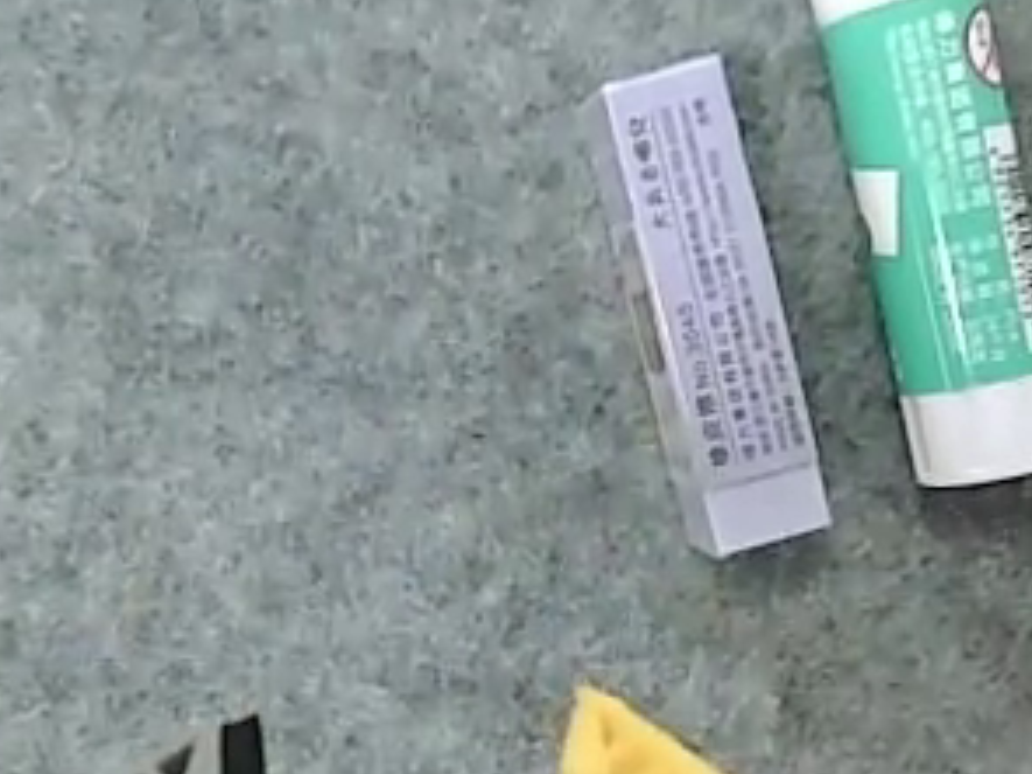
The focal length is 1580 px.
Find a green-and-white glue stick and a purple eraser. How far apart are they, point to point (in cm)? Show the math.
Green-and-white glue stick: at (935, 152), depth ≈ 18.8 cm
Purple eraser: at (715, 306), depth ≈ 19.1 cm
Offset across the image ≈ 3.1 cm
Depth offset = 19.1 - 18.8 = 0.3 cm
Total distance = √(offset across the image² + depth offset²) = √(3.1² + 0.3²) = 3.1 cm
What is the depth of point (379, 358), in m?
0.206
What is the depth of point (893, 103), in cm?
18.9
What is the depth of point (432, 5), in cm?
20.2
